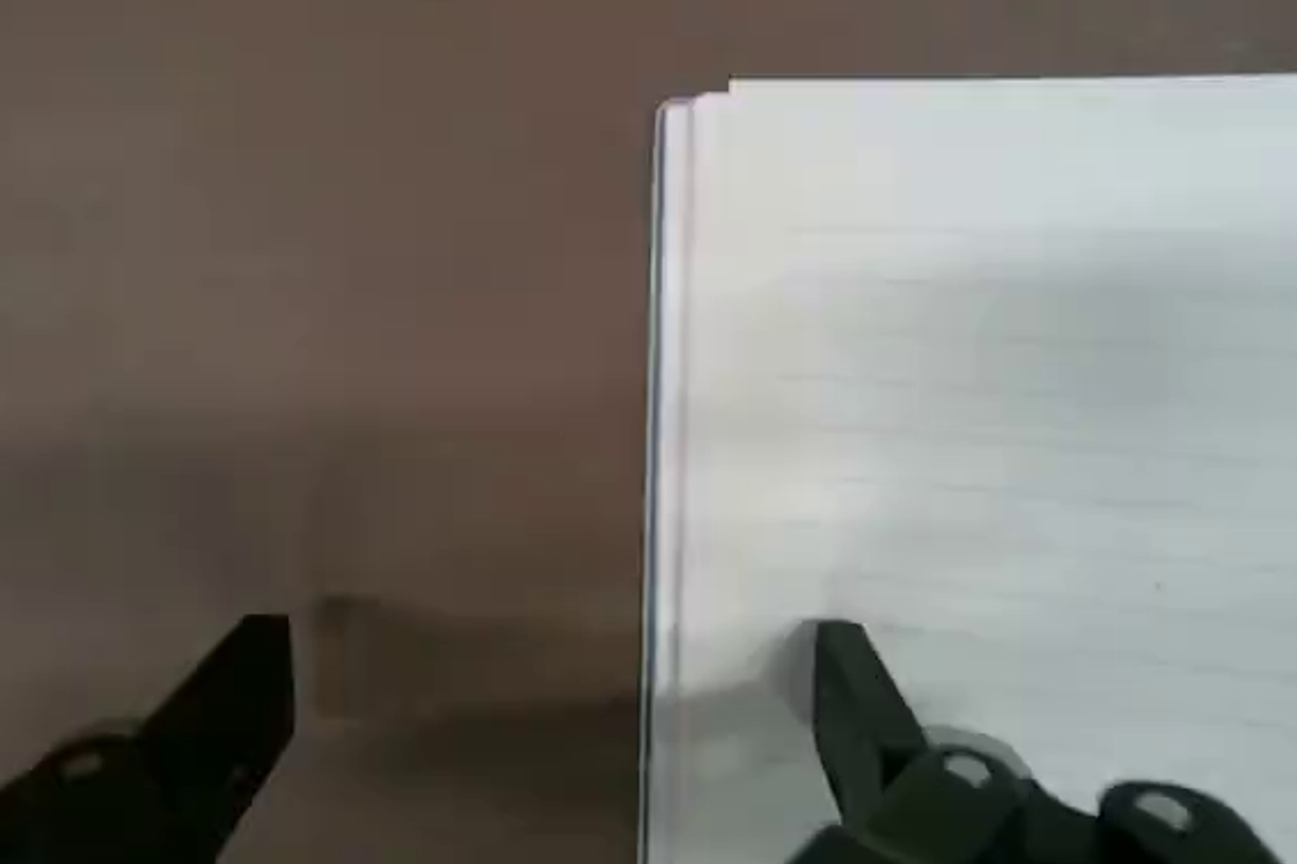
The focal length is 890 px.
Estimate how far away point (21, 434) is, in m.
0.161
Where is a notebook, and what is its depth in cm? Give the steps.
Pixel: (995, 335)
Endpoints: (987, 81), (987, 732)
Span in the image = 732 - 81 = 651 px
Actual span ≈ 10.3 cm
Distance = focal length * actual span / span in the image = 890 * 10.3 / 651 = 14.1 cm
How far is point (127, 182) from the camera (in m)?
0.158
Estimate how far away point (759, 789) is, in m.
0.146
